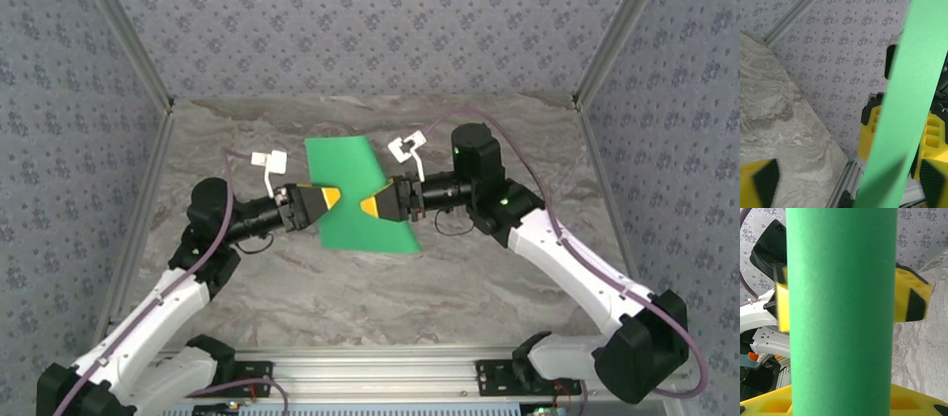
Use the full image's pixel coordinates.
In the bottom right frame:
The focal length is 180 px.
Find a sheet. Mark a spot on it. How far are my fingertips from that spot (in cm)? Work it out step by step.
Where the fingertips would meet: at (838, 386), depth ≈ 9.3 cm
Sheet: at (841, 323), depth ≈ 4.4 cm
Forward = object depth - fingertip depth = 4.4 - 9.3 = -4.9 cm
Right of the fingertips ≈ 0.0 cm
Down from the fingertips ≈ -3.4 cm
Total distance = √(forward² + right² + down²) = √((-4.9)² + 0.0² + (-3.4)²) = 6.0 cm
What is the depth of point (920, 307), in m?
0.138
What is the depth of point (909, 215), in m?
0.583
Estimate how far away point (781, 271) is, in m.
0.135
